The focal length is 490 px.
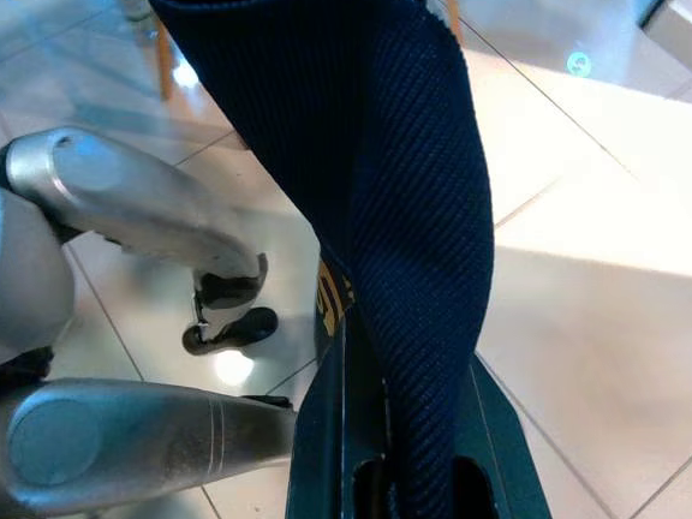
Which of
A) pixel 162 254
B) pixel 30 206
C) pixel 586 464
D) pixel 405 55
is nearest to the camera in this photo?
pixel 405 55

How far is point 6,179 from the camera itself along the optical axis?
364mm

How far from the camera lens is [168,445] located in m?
0.382

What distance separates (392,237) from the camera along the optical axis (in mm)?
65

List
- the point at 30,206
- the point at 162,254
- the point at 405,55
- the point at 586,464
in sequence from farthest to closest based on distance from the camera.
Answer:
1. the point at 586,464
2. the point at 162,254
3. the point at 30,206
4. the point at 405,55

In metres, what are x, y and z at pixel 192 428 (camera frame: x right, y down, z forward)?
(-0.127, 0.140, 0.406)

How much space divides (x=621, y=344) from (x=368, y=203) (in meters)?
0.928

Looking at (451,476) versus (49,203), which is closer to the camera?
(451,476)

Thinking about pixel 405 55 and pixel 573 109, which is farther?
pixel 573 109

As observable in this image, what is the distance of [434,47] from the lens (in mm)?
61

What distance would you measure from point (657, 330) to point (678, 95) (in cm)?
52.9

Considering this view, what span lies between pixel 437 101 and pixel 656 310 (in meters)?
0.971

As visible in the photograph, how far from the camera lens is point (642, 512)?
2.483 ft

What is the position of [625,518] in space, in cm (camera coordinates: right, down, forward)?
(43.5, 40.3, 75.5)

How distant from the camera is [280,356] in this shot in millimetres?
889

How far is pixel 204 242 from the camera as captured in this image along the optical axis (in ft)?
1.653

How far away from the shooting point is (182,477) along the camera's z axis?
39.2 centimetres

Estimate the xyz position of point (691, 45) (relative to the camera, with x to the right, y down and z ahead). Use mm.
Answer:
(780, -484, 1058)

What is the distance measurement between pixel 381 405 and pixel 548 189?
0.979 metres

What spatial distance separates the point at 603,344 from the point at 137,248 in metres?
0.774

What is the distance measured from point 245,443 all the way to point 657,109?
1047mm

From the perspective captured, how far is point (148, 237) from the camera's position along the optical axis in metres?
0.448

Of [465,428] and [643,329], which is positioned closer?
[465,428]
